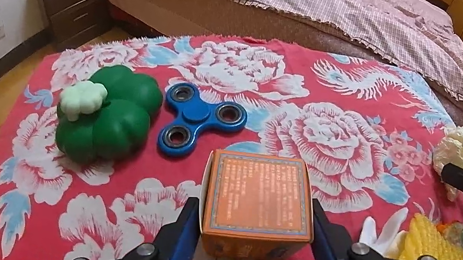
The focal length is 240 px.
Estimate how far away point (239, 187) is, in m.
0.107
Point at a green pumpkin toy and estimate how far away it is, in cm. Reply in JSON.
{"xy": [106, 114], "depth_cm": 14.3}
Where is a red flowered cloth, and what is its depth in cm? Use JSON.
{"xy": [335, 102], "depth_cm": 22.9}
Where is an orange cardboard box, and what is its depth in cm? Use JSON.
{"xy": [256, 196], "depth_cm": 10.6}
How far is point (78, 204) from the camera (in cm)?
12.8
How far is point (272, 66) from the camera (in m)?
0.247
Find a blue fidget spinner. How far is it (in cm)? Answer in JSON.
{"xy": [200, 118], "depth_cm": 17.6}
